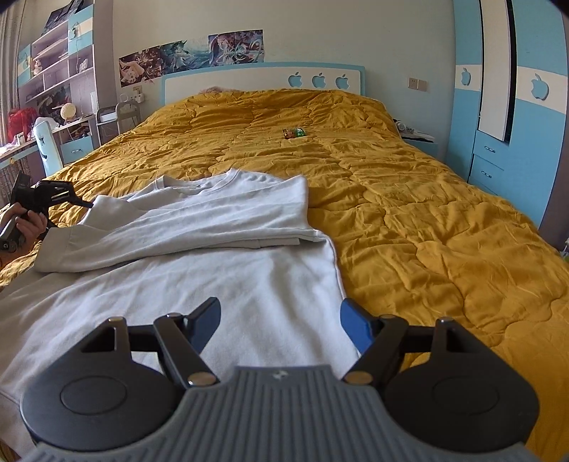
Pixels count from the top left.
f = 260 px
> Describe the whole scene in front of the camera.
A bedroom is seen from over a large bed, with pale grey fabric spread out across its yellow bedding. Behind the bed are a headboard, a picture strip on the wall and shelves to the left, with a blue and white wardrobe to the right. Black gripper parts fill the bottom of the view, and another black gripper reaches in from the left.
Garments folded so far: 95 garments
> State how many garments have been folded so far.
95 garments
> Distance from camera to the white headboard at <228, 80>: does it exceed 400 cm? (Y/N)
N
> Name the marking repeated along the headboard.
It has a row of blue apple shapes, each with a bite taken out.
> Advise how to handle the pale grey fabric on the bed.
Pinch it gently by an edge and lift slowly so that it doesn't bunch up or snag.
